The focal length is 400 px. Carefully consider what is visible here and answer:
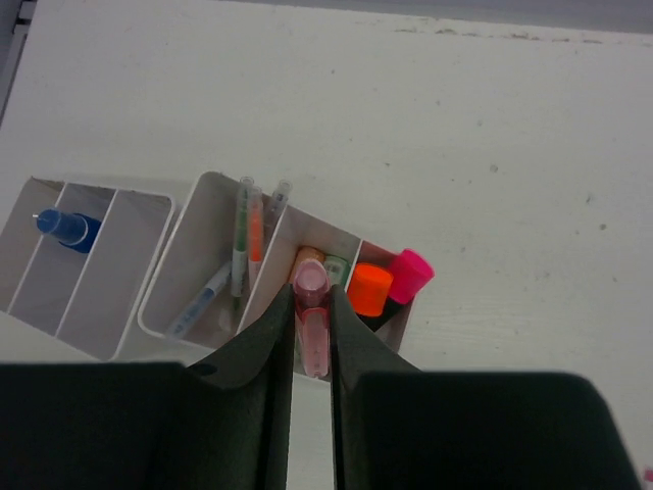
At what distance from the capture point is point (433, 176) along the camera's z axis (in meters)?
0.363

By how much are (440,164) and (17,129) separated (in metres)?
0.402

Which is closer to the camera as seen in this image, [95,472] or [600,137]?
[95,472]

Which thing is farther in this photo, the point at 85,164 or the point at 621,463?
the point at 85,164

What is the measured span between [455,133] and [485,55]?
0.092 metres

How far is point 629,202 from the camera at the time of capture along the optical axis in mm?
357

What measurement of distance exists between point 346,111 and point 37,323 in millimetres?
299

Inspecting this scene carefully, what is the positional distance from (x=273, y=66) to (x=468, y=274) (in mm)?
271

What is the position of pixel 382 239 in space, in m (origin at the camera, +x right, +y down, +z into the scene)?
(0.043, -0.008, 0.351)

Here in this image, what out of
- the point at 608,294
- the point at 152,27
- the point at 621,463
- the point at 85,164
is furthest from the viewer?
the point at 152,27

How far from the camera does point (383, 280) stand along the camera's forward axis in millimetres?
255

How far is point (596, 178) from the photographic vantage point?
0.362 metres

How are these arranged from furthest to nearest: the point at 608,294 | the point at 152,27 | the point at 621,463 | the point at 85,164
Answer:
1. the point at 152,27
2. the point at 85,164
3. the point at 608,294
4. the point at 621,463

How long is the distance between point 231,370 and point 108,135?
377 millimetres

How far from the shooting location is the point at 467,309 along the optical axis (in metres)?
0.337

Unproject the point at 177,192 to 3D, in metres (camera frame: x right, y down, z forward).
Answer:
(-0.143, -0.051, 0.362)

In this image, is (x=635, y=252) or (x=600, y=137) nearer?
(x=635, y=252)

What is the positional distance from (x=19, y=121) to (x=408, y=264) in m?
0.393

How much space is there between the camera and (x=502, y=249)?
348 mm

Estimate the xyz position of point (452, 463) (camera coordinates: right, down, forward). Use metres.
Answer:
(0.011, 0.020, 0.036)

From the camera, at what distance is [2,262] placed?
0.291 metres

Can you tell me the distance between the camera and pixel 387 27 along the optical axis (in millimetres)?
399

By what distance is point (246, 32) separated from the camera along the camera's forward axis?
0.398 meters
